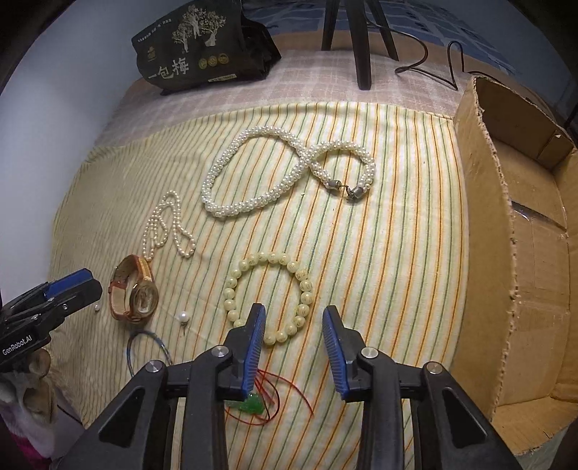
(1) Seen from the camera, which is farther off, the spot at pixel (132,294) or the spot at pixel (157,164)?
Solution: spot at pixel (157,164)
(2) Of the two, the spot at pixel (150,174) and the spot at pixel (166,346), which is closest to the camera?
Solution: spot at pixel (166,346)
(3) I'm trying to figure out if the spot at pixel (170,315) or the spot at pixel (362,377) is closer to the camera. Which?
Solution: spot at pixel (362,377)
(4) Quick one: depth of the spot at pixel (188,248), in millimetres? Digits only.
Solution: 170
